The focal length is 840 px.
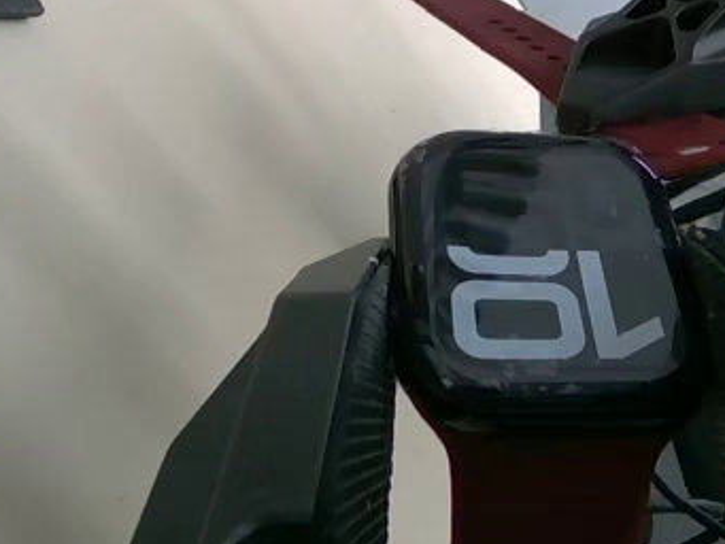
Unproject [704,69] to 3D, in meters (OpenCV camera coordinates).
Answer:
(0.047, -0.028, 0.107)

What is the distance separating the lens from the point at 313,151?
0.757 ft

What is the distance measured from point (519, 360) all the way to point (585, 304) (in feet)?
0.035

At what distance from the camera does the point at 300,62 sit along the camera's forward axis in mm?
248

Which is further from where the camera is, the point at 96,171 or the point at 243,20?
the point at 243,20

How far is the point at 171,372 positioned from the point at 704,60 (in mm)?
106

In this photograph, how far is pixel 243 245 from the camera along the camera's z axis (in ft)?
0.621

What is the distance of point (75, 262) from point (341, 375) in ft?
0.311

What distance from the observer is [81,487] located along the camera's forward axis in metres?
0.135

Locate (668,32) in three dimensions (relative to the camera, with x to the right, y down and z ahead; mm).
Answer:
(43, -34, 112)

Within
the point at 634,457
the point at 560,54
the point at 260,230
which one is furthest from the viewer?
the point at 260,230

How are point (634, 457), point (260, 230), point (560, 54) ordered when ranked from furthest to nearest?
point (260, 230) → point (560, 54) → point (634, 457)

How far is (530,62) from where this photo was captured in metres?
0.123

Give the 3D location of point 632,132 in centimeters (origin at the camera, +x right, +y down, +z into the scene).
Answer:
(3.6, -1.9, 10.7)

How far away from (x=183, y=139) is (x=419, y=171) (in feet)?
0.337

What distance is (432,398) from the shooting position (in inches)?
3.26

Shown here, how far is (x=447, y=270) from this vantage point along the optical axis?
9.1cm

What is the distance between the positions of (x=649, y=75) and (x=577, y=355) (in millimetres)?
48

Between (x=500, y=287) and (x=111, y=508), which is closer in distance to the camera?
(x=500, y=287)

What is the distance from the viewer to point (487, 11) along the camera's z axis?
14.2 centimetres

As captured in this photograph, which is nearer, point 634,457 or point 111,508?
point 634,457

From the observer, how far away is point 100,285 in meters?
0.155

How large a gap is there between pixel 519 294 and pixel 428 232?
0.013 meters
